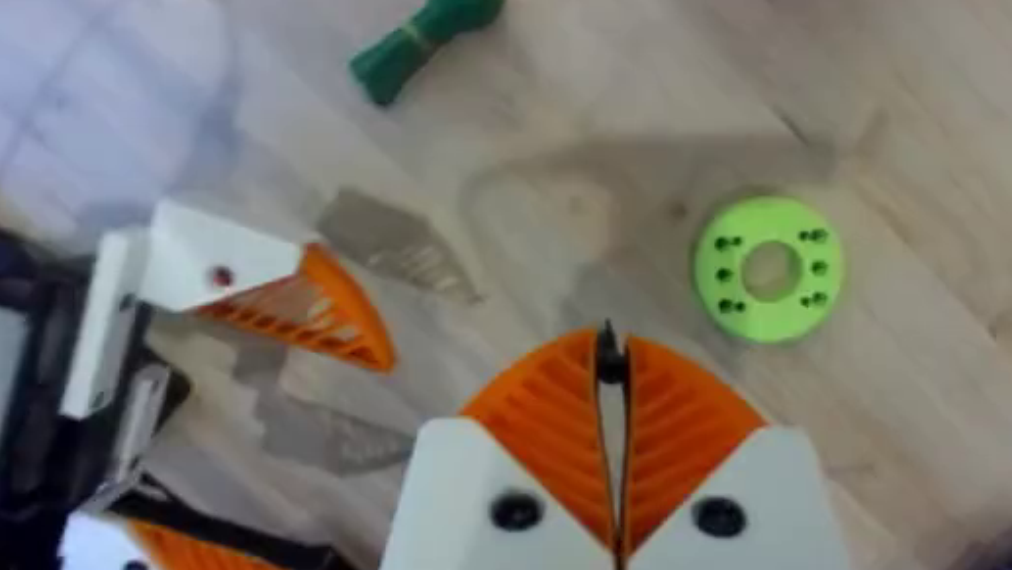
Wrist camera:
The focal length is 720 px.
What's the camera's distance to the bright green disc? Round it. 43 centimeters.
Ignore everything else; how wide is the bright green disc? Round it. 9 centimeters.
